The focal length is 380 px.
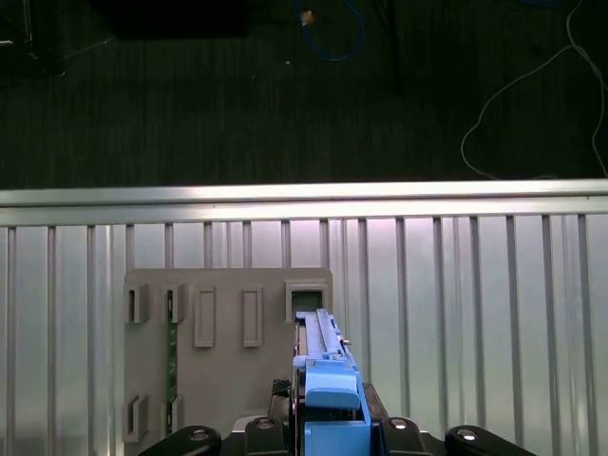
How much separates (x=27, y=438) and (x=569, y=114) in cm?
157.9

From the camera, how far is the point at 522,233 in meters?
0.40

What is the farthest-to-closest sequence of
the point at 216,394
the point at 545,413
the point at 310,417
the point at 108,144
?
the point at 108,144 → the point at 545,413 → the point at 216,394 → the point at 310,417

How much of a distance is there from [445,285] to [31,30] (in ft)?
4.75

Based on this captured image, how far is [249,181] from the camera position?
1.19 m

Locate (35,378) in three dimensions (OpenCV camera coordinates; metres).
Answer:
(-0.268, 0.145, 0.371)

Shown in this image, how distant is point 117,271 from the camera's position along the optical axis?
14.87 inches

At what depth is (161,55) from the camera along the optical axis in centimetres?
119.5

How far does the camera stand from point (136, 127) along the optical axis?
3.889 feet

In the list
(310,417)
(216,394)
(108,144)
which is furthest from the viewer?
(108,144)

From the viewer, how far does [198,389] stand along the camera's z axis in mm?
366

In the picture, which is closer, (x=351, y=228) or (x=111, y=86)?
(x=351, y=228)

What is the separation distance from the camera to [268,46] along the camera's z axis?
1208mm

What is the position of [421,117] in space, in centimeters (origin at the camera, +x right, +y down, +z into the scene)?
(38.1, -37.6, 122.0)

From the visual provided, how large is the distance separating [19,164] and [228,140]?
2.170 feet

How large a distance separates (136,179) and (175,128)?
0.660ft

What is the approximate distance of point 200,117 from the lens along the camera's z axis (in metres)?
1.19

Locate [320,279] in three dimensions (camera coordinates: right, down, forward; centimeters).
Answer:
(1.6, 4.7, 37.4)

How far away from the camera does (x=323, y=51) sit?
121.5 cm

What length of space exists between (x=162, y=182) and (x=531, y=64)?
127.8 cm

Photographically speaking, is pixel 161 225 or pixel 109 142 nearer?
pixel 161 225

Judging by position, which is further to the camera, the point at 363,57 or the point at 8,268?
the point at 363,57

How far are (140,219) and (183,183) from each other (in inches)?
33.40
